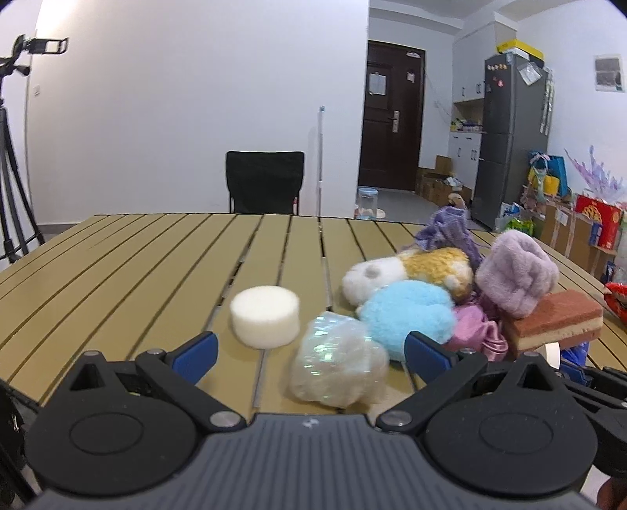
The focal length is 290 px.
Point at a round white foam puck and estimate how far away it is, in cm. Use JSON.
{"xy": [264, 314], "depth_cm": 23.7}
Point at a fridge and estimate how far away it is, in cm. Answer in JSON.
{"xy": [512, 103], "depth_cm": 184.9}
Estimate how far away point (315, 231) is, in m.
0.53
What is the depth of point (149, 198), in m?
1.72
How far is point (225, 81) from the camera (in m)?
1.45
